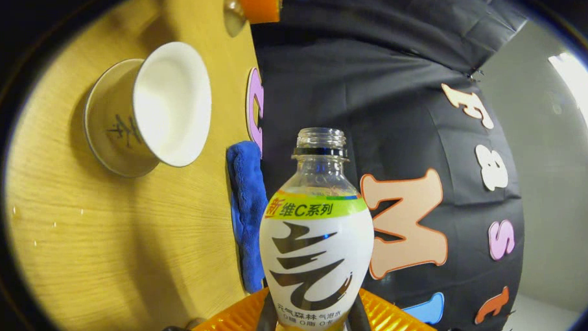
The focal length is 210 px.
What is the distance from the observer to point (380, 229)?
59.9 cm

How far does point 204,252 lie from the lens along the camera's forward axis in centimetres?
26.8

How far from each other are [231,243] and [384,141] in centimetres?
65.8

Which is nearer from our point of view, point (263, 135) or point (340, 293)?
point (340, 293)

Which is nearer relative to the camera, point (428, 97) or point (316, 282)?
point (316, 282)

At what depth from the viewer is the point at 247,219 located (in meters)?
0.422

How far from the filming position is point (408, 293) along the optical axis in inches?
19.11

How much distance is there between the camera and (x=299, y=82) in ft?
2.884

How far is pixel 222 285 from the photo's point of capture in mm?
293

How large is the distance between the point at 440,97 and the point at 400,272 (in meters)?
1.042

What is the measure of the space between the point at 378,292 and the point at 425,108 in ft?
3.072

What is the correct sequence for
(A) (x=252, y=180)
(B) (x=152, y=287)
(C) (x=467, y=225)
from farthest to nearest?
(C) (x=467, y=225) → (A) (x=252, y=180) → (B) (x=152, y=287)

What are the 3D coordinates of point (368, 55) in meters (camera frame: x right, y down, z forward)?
(0.387, -0.727, 0.975)

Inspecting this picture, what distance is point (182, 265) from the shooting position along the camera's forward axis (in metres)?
0.201

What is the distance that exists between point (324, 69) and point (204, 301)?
106.6 centimetres

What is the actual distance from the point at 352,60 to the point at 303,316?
117.8 centimetres

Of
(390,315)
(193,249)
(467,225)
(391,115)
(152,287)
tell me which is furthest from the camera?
(391,115)

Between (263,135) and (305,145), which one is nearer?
(305,145)

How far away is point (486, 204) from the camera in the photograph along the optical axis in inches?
24.29

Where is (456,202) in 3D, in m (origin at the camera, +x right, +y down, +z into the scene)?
(0.641, 0.138, 0.628)

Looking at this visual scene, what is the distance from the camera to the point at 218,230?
1.119 feet

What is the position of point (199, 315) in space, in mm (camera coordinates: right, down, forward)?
(-136, 213, 185)

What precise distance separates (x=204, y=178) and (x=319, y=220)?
28.5cm
